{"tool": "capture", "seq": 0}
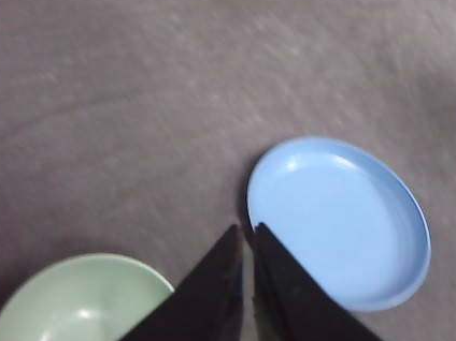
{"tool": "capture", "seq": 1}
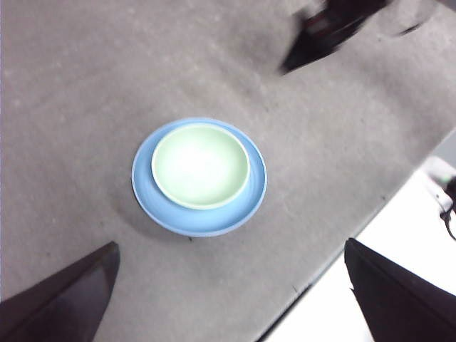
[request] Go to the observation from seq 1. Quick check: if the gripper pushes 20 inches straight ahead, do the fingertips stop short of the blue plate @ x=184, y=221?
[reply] No.
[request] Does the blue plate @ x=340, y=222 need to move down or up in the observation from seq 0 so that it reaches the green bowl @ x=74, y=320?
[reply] Down.
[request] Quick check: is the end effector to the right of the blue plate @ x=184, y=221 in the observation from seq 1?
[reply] Yes.
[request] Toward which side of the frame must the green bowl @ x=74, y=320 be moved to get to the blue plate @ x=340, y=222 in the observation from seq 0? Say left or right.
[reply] Right.
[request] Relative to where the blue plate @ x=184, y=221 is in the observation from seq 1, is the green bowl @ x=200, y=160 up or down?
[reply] Up.
